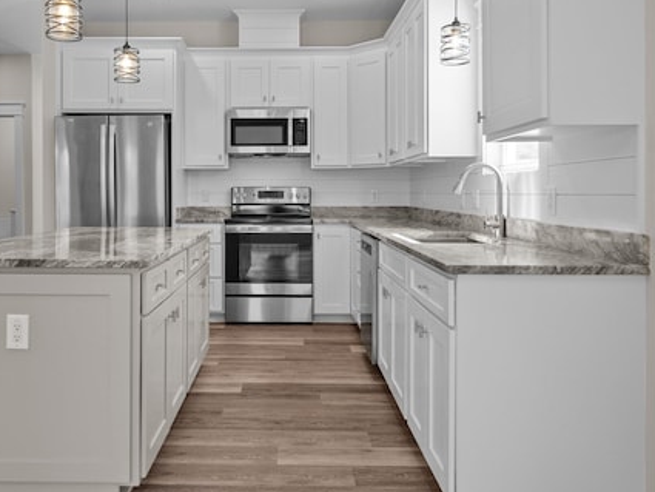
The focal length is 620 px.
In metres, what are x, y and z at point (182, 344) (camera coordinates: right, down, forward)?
(-0.73, 0.49, 3.09)

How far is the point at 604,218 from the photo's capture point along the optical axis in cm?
235

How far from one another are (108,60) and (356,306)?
9.98 ft

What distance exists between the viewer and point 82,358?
212 centimetres

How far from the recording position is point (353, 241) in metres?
5.43

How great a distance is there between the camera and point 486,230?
3714 millimetres

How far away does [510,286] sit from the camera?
82.1 inches

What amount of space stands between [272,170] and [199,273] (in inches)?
98.4

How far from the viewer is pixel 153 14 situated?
5.62 metres

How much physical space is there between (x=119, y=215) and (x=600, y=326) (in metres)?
4.10

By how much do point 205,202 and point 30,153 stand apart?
9.84ft

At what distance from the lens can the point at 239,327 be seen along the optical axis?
5302mm

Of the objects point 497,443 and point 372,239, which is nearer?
point 497,443

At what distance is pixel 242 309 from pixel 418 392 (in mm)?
2986

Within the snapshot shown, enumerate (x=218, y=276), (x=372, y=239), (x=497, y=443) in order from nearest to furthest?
(x=497, y=443) < (x=372, y=239) < (x=218, y=276)

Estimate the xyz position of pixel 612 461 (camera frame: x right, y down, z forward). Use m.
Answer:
(0.90, 0.69, 2.10)

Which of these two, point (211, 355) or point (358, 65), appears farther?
point (358, 65)

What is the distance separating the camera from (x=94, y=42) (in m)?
5.30

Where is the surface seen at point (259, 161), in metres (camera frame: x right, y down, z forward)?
(-0.66, -0.82, 5.96)

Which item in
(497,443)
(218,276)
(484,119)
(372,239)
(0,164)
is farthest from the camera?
(0,164)

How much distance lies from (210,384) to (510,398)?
205 cm

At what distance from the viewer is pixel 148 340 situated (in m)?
2.26

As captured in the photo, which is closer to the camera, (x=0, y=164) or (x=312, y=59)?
(x=312, y=59)
